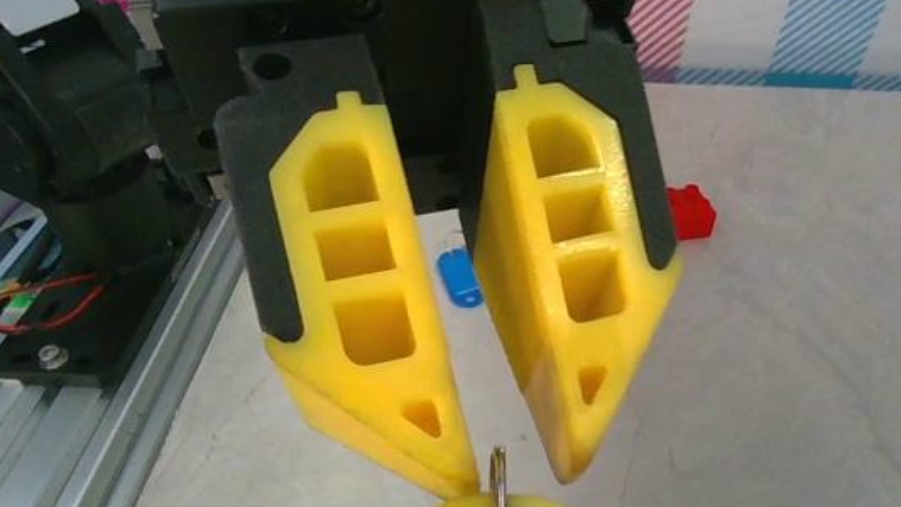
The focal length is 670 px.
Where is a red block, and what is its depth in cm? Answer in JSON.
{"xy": [693, 212], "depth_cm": 42.8}
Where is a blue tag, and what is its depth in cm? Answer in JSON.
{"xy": [457, 271], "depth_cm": 40.3}
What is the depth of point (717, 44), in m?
0.628
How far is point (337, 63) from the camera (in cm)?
10.9
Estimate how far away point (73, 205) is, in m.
0.344
